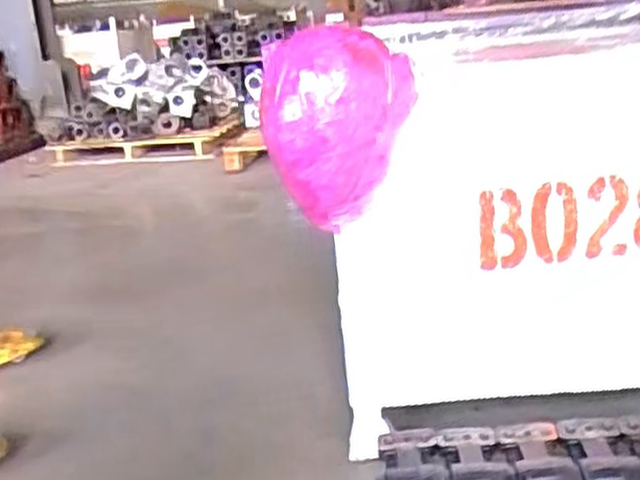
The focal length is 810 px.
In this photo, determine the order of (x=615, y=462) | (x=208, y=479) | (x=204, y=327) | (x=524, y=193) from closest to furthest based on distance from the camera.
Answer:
(x=615, y=462)
(x=524, y=193)
(x=208, y=479)
(x=204, y=327)

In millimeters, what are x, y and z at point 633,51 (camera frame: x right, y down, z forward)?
(484, -291, 1235)

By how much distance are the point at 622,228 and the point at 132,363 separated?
126.7 cm

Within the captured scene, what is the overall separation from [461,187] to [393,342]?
1.078 feet

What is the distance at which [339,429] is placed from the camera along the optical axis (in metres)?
1.556

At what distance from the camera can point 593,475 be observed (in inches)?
40.08

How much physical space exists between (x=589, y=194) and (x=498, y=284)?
218mm

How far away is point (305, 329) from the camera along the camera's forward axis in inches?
81.33

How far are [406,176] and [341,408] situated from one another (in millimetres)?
530

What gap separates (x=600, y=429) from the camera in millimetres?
1103

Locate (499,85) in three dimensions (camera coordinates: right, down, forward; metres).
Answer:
(0.282, -0.243, 1.258)

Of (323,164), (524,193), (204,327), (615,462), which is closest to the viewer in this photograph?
(615,462)

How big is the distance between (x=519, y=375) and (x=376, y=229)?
0.399 m

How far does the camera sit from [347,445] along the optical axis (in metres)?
1.529

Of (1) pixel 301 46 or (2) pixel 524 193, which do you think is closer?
(1) pixel 301 46

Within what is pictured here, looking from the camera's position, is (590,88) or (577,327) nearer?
(590,88)

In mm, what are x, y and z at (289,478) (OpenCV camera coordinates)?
(-57, 453, 1535)

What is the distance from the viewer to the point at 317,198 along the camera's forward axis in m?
1.233

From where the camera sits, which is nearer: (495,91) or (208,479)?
(495,91)

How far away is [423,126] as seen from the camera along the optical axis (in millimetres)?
1253

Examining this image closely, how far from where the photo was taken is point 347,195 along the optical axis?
1243 mm

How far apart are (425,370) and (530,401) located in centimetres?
19.9

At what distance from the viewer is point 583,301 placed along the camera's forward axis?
1414 millimetres
